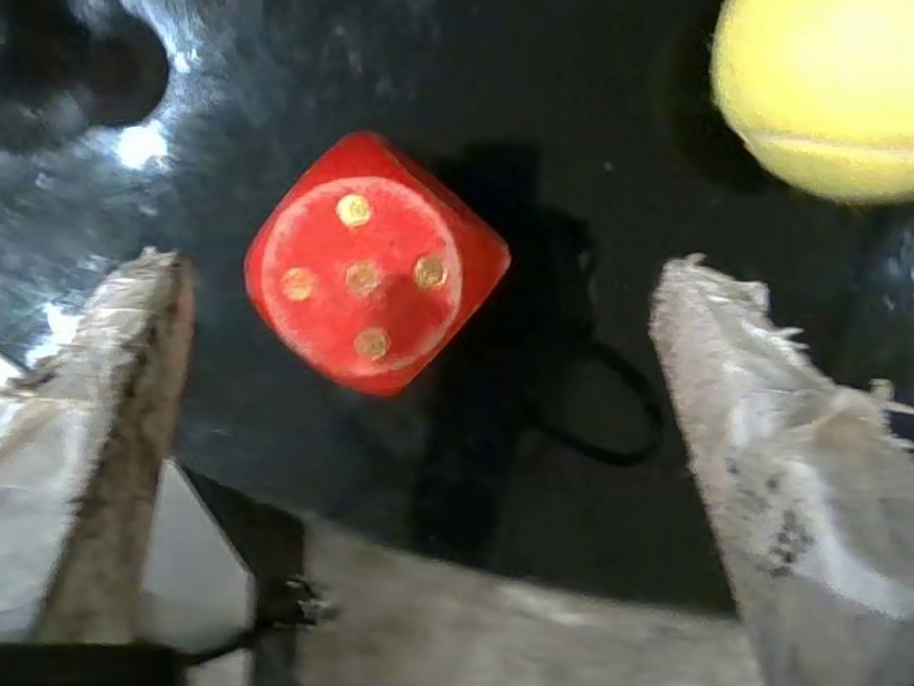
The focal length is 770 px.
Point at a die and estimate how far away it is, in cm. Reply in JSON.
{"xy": [375, 263], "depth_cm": 17.1}
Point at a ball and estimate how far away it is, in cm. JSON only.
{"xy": [903, 41], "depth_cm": 14.1}
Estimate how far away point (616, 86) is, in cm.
20.6
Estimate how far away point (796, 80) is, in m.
0.16
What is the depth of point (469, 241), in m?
0.17
